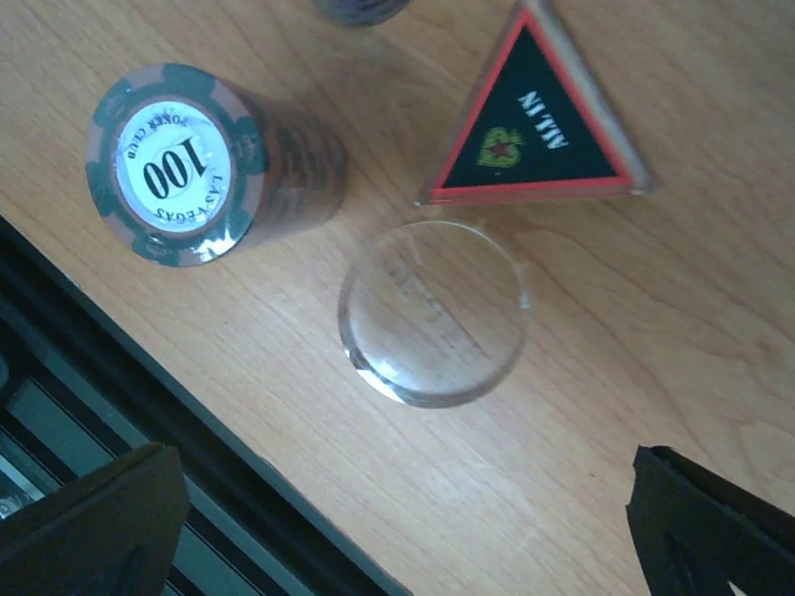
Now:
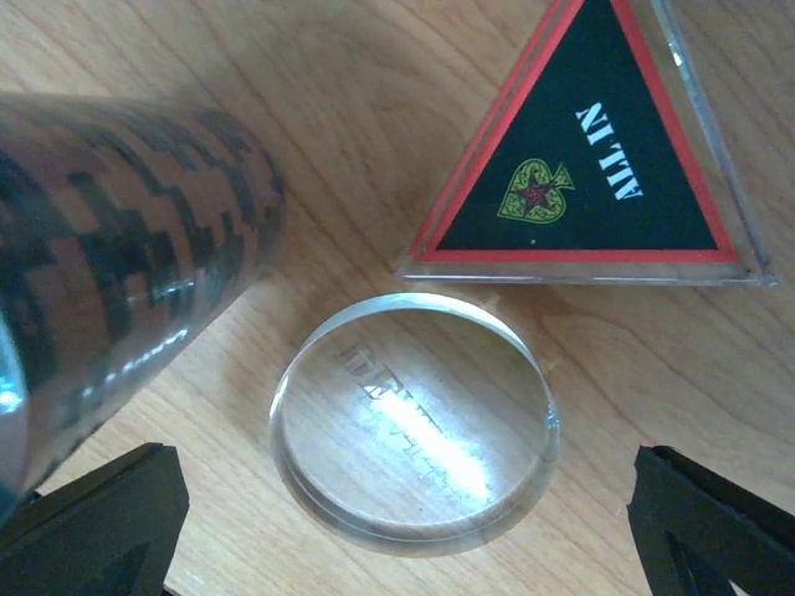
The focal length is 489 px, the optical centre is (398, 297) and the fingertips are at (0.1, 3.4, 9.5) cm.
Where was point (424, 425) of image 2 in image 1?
[441, 311]
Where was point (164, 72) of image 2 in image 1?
[276, 93]
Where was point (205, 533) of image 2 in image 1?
[290, 410]
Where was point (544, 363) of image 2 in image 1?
[519, 265]
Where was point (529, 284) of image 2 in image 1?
[503, 209]
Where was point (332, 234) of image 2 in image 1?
[376, 185]
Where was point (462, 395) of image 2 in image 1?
[464, 288]
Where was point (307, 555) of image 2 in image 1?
[361, 425]
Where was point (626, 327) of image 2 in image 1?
[570, 236]
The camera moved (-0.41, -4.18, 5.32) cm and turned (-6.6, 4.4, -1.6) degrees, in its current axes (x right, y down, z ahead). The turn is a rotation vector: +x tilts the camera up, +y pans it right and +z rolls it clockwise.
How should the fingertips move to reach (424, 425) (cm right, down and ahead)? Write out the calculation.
In image 1: (441, 311)
Lens distortion: small
With the camera's turn undone = (441, 311) rotated by (6.6, -4.4, 1.6) degrees = (404, 255)
Parallax in y = 255 - 425 = -170 px
Pixels from centre = 255 - 297 = -42 px
Depth = (focal length * move down - pixels from centre * move ahead) / parallax = (489 * (-4.18) - (-42) * 5.32) / (-170) = (-2044.02 - (-223.44)) / (-170) = -1820.58 / (-170) = 10.7 cm
Right of the camera = (x - centre x) * depth / focal length = (424 - 398) * 10.7 / 489 = 0.6 cm
Down from the camera = (y - centre y) * depth / focal length = (425 - 297) * 10.7 / 489 = 2.8 cm
From the fingertips = (right, down, depth) - fingertips = (0.6, 2.8, 10.7) - (0.1, 3.4, 9.5) = (0.5, -0.6, 1.2) cm
Would the fingertips close on that exact spot? maybe
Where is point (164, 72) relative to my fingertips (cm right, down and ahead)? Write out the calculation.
In image 1: (276, 93)
Lens distortion: small
With the camera's turn undone = (276, 93) rotated by (6.6, -4.4, 1.6) degrees = (234, 13)
Parallax in x = 234 - 164 = 70 px
Pixels from centre = 234 - 398 = -164 px
Depth = (focal length * move right - pixels from centre * move ahead) / parallax = (489 * (-0.41) - (-164) * 5.32) / 70 = (-200.49 - (-872.48)) / 70 = 671.99 / 70 = 9.6 cm
Right of the camera = (x - centre x) * depth / focal length = (164 - 398) * 9.6 / 489 = -4.6 cm
Down from the camera = (y - centre y) * depth / focal length = (72 - 297) * 9.6 / 489 = -4.4 cm
From the fingertips = (right, down, depth) - fingertips = (-4.6, -4.4, 9.6) - (0.1, 3.4, 9.5) = (-4.7, -7.8, 0.1) cm
Would the fingertips close on that exact spot? no
